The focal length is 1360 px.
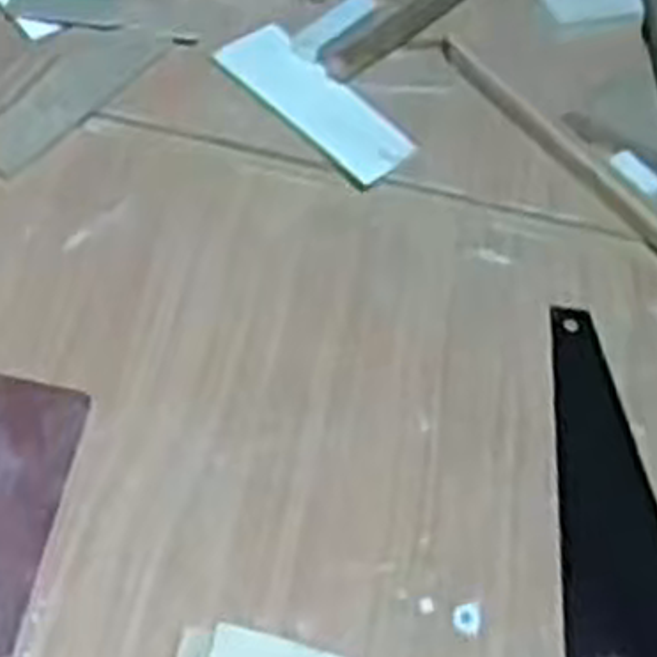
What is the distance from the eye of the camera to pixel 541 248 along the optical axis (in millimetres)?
965

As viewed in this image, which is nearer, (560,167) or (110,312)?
(110,312)

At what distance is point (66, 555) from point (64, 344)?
150mm

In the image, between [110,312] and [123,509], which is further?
[110,312]

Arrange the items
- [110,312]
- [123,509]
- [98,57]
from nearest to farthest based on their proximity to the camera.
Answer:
[123,509] < [110,312] < [98,57]

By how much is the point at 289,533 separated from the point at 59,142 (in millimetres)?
335

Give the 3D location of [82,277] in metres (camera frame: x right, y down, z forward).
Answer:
(-0.164, -0.034, 0.891)

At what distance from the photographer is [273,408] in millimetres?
854

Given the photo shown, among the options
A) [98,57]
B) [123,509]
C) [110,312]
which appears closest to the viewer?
[123,509]

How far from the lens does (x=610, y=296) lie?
3.094ft

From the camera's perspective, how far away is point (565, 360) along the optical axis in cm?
91.4

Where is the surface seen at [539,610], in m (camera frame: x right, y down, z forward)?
(0.120, 0.162, 0.803)

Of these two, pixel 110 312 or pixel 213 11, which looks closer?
pixel 110 312

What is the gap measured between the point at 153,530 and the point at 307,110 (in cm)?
36.3

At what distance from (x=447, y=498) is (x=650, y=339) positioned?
193 millimetres

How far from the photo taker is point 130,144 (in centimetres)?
95.8

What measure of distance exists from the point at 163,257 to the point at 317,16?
0.889 feet

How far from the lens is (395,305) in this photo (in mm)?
920

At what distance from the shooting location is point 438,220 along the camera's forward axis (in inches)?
38.11

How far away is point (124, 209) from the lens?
0.926m

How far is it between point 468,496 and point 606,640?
4.50 inches

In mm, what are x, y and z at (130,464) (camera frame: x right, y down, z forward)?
(-118, 81, 806)

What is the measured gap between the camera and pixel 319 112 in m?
1.004
